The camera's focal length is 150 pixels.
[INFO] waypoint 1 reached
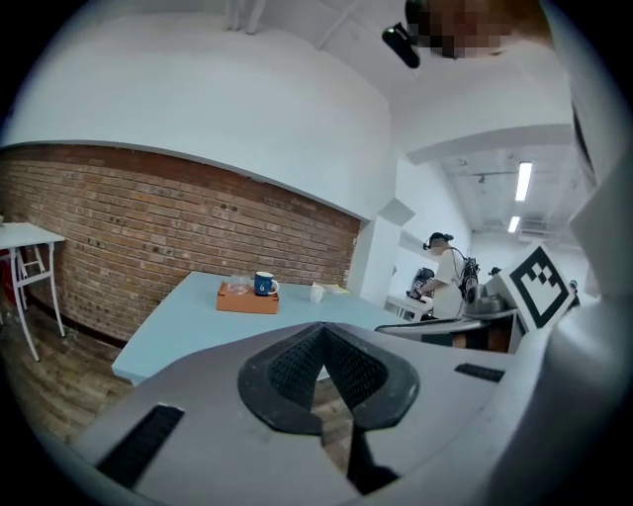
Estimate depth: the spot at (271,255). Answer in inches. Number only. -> 39.7
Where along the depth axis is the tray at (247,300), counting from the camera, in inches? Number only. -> 20.7
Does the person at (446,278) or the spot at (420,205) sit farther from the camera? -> spot at (420,205)
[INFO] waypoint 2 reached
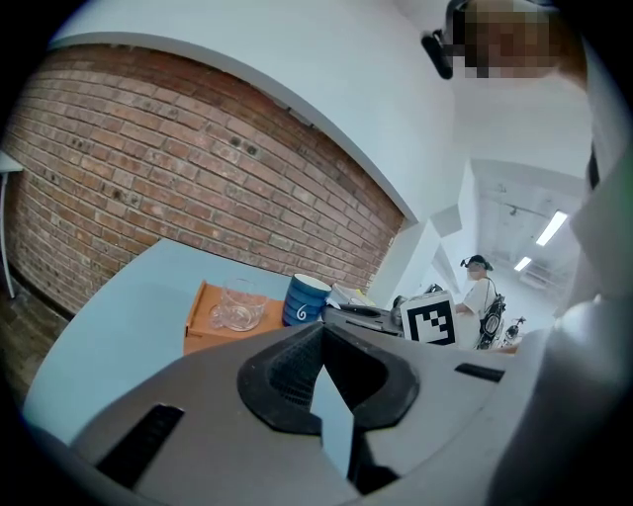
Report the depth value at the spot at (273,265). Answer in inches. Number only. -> 26.5
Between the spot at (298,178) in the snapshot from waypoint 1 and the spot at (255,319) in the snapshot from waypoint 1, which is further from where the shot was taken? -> spot at (298,178) in the snapshot from waypoint 1
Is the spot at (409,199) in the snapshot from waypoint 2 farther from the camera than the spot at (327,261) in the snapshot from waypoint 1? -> No
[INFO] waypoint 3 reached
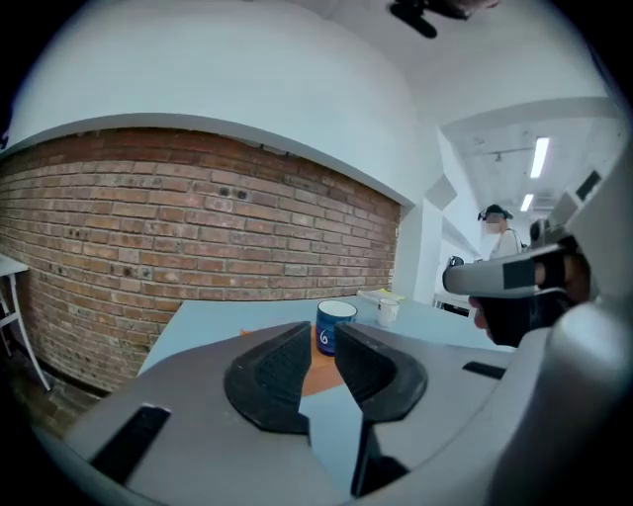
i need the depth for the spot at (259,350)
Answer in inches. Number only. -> 2.7
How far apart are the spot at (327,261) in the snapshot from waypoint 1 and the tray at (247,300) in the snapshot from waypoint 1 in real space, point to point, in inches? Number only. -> 31.8
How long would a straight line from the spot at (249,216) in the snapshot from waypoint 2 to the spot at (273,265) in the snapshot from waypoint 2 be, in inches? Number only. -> 9.5
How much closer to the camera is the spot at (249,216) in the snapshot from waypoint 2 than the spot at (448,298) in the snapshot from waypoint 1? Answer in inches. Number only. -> 18.9
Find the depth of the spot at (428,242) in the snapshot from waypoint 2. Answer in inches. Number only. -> 38.4
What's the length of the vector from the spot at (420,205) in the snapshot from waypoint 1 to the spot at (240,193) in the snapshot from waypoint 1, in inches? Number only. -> 80.0
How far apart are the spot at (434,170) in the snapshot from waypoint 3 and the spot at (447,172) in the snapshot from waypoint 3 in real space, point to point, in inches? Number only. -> 4.0
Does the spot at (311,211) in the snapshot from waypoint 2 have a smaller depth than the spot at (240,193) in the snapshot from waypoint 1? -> Yes
